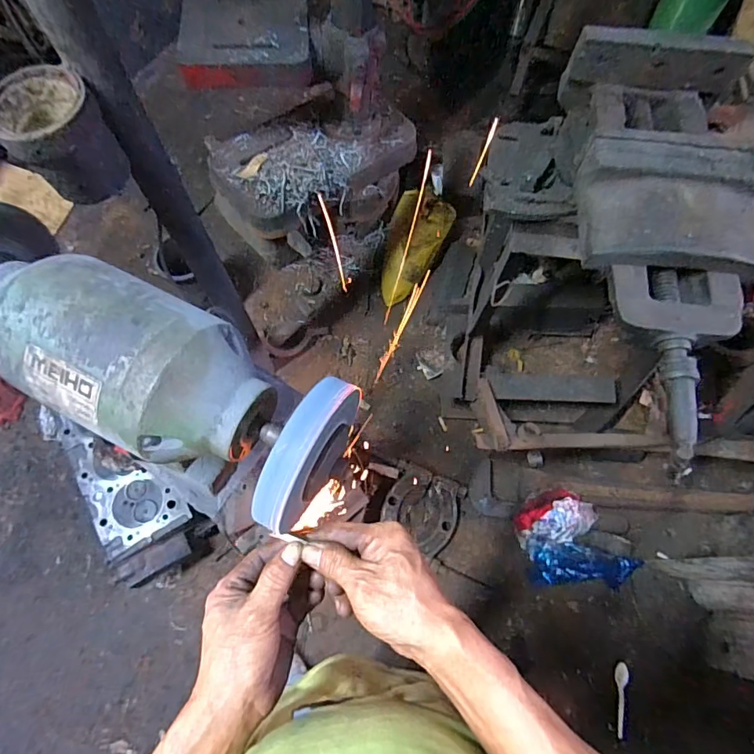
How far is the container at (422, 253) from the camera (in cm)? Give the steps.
Edge pixels: (435, 196), (384, 304)
Real size across the line of sight ≈ 36.8 cm
Size in pixels = √((435 − 384)² + (304 − 196)²) = 119 px
Focal length ≈ 480 px
Depth = focal length × real size ÷ size in pixels = 480 × 36.8 ÷ 119 = 148.4 cm
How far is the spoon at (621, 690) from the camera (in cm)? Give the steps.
Edge pixels: (621, 661), (621, 741)
Real size across the line of sight ≈ 18.7 cm
Size in pixels = 741 − 661 = 80 px
Depth = focal length × real size ÷ size in pixels = 480 × 18.7 ÷ 80 = 112.2 cm
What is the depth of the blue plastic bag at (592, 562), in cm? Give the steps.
Edge pixels: (528, 557), (643, 563)
Real size across the line of sight ≈ 28.0 cm
Size in pixels = √((643 − 528)² + (563 − 557)²) = 115 px
Depth = focal length × real size ÷ size in pixels = 480 × 28.0 ÷ 115 = 116.9 cm
